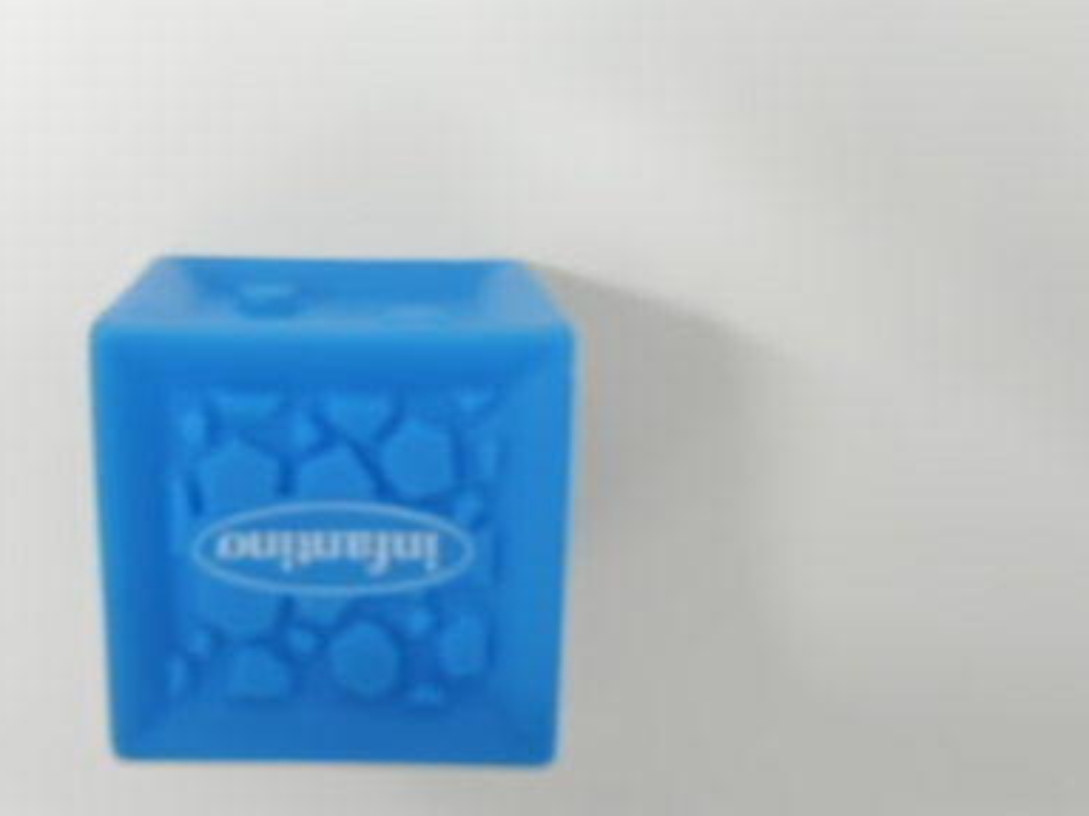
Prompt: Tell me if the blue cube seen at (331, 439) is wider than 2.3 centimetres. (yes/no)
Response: yes

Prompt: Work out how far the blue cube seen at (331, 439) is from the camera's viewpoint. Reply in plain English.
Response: 16.5 centimetres or so.

